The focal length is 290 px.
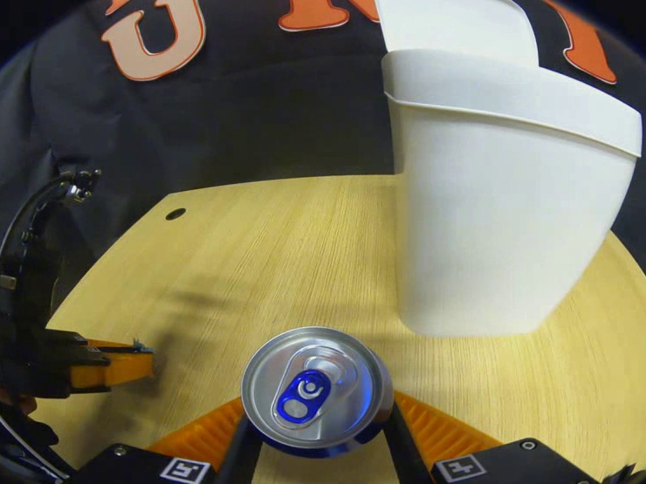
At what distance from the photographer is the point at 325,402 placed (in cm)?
9.3

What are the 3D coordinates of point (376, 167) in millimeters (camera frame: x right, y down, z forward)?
(96, -154, 483)

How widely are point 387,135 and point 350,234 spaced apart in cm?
22.3

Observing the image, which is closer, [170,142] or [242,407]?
[242,407]

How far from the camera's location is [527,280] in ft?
0.526

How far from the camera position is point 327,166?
500mm

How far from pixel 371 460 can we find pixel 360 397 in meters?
0.112

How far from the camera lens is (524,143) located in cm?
10.4

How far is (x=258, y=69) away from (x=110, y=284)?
0.464 meters

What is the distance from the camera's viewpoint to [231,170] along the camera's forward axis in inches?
21.21

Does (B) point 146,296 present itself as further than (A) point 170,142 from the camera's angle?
No

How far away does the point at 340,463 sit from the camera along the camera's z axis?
13.7 centimetres

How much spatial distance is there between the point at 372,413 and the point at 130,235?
564mm

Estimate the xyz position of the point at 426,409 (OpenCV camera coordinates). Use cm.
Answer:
(4.9, 8.6, 10.1)

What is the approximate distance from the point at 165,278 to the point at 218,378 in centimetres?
19.9

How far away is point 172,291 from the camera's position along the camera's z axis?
0.314m

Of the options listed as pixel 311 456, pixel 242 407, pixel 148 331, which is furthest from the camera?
pixel 148 331

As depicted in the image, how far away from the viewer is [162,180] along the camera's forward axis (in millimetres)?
576

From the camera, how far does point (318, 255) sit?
332 mm

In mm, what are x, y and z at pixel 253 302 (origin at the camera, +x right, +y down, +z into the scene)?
(-73, 71, 281)

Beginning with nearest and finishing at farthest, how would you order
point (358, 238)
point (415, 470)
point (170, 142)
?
1. point (415, 470)
2. point (358, 238)
3. point (170, 142)

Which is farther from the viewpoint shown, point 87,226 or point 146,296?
point 87,226

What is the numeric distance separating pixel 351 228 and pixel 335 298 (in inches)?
5.10
